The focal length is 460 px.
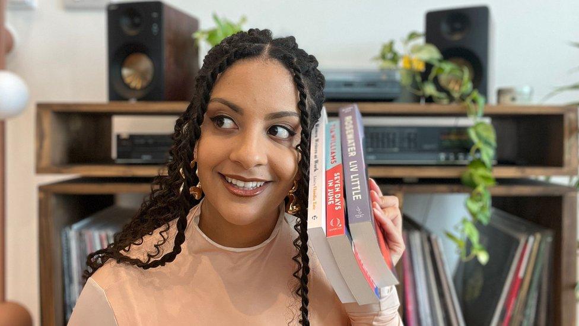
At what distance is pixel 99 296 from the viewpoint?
2.19 ft

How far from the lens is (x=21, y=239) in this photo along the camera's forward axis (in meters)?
1.64

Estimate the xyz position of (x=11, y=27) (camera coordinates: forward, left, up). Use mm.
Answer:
(1594, 967, 472)

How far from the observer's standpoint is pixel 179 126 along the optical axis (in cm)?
74

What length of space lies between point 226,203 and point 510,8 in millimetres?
1365

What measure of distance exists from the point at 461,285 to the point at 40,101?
1.59 meters

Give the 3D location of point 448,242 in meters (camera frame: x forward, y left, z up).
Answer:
(1.63, -0.57, -0.28)

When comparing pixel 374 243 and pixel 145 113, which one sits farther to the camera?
pixel 145 113

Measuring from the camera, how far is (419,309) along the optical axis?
1322 millimetres

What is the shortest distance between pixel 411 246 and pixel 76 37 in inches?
51.9

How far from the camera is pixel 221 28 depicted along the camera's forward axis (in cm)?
129

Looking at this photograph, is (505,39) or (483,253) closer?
(483,253)

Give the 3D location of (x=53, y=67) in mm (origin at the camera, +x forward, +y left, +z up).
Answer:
(1604, 826, 332)

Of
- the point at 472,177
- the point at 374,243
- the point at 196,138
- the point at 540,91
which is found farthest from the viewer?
the point at 540,91

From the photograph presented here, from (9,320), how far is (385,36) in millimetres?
1475

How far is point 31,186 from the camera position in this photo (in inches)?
64.4

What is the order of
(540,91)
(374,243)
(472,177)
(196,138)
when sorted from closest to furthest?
(374,243), (196,138), (472,177), (540,91)

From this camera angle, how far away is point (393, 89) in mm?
1264

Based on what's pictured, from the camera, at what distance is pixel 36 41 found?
1603mm

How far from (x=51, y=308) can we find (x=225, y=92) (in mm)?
964

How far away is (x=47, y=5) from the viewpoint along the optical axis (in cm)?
159

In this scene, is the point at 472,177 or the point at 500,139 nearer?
the point at 472,177

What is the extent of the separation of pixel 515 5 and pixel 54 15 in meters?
1.58
